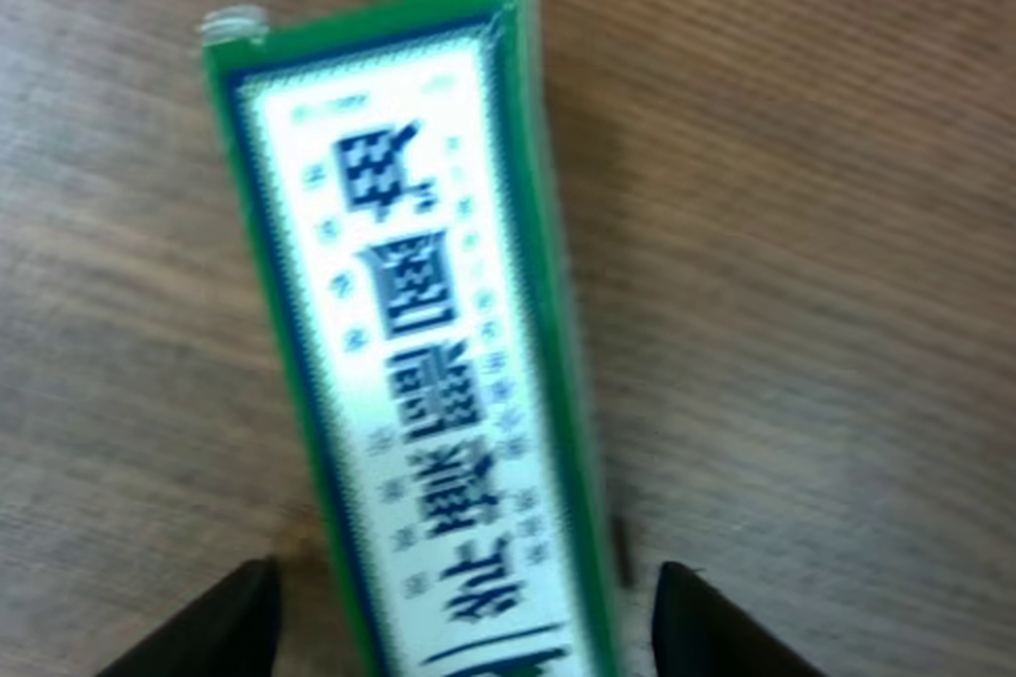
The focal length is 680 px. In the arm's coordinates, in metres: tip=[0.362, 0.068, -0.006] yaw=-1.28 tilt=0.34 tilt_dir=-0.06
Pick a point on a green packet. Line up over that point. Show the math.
Green packet: at (379, 99)
Where the gripper would land: (463, 593)
Gap right in the picture ≈ -0.011 m
Gap up in the picture ≈ 0.061 m
Picture right, in the arm's axes = (cos(yaw), sin(yaw)) = (cos(-1.28), sin(-1.28)) = (0.287, -0.958)
Picture up, in the arm's axes = (-sin(yaw), cos(yaw)) = (0.958, 0.287)
Move = gap right × picture right + gap up × picture up = -0.011 × (0.287, -0.958) + 0.061 × (0.958, 0.287) = (0.055, 0.028) m
New position = tip + move = (0.362, 0.068) + (0.055, 0.028) = (0.417, 0.096) m
Distance to move = √(0.055² + 0.028²) = 0.062 m
Lined up already (within 0.02 m)? 0.062 ≥ 0.02, so no
